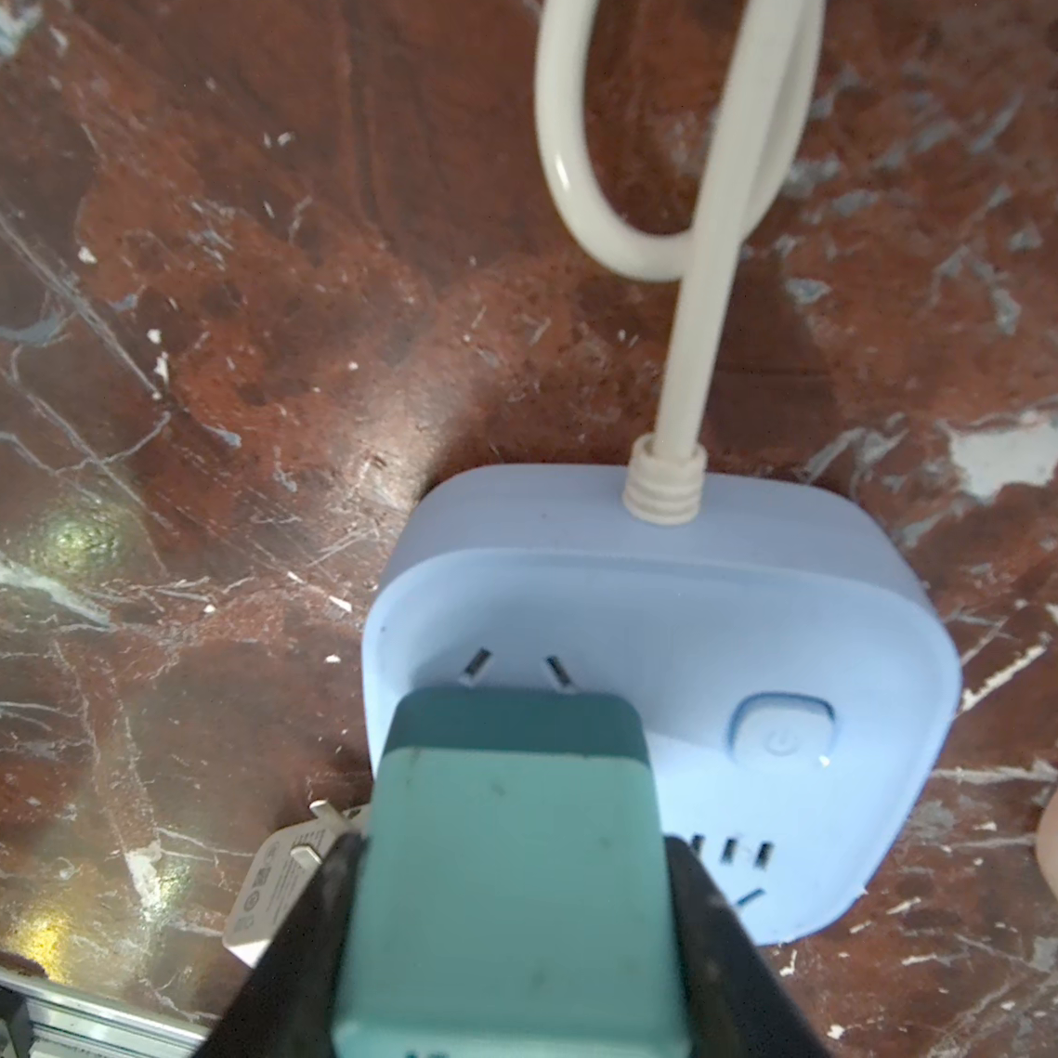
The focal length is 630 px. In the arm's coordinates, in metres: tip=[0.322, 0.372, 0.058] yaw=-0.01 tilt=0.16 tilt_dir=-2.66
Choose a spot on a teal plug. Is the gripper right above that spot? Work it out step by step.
Teal plug: at (502, 870)
Where the gripper would land: (528, 619)
Gap right in the image ≈ 0.003 m
Gap up in the image ≈ 0.016 m (as if seen from straight overhead; perspective puts the point's pixel below the landing spot)
Image right, in the arm's axes = (cos(yaw), sin(yaw)) = (cos(-0.01), sin(-0.01)) = (1.000, -0.010)
Image up, in the arm's axes = (-sin(yaw), cos(yaw)) = (0.010, 1.000)
Move = gap right × image right + gap up × image up = 0.003 × (1.000, -0.010) + 0.016 × (0.010, 1.000) = (0.003, 0.016) m
New position = tip + move = (0.322, 0.372) + (0.003, 0.016) = (0.325, 0.388) m
Distance to move = √(0.003² + 0.016²) = 0.016 m
Lined up (within 0.02 m)? 0.016 < 0.02, so yes
